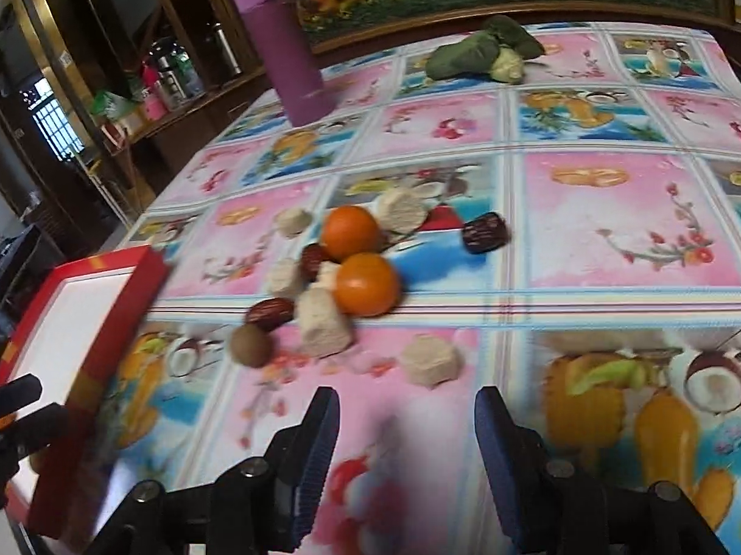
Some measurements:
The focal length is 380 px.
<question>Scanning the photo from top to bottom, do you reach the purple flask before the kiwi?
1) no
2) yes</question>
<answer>2</answer>
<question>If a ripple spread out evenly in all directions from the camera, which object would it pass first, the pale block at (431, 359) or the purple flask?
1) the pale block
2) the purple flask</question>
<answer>1</answer>
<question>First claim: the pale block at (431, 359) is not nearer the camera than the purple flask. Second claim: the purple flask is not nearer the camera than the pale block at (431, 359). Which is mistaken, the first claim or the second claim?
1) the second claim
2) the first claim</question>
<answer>2</answer>
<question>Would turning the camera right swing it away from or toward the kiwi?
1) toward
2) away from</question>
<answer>2</answer>
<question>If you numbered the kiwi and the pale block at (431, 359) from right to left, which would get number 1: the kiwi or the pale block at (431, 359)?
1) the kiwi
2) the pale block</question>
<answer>2</answer>
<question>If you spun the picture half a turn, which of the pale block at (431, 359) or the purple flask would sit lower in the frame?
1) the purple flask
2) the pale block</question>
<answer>1</answer>
